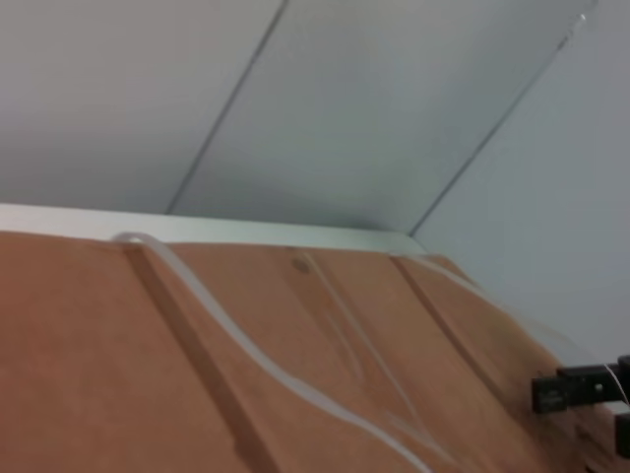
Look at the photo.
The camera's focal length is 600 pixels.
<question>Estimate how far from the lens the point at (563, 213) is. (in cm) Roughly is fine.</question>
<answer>79</answer>
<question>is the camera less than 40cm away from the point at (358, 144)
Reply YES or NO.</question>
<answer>NO</answer>
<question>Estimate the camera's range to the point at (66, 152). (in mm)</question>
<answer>558</answer>
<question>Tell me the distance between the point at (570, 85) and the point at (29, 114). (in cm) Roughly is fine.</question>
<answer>64</answer>
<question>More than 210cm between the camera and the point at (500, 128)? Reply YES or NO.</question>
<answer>NO</answer>
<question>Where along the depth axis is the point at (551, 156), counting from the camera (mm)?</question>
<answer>795</answer>
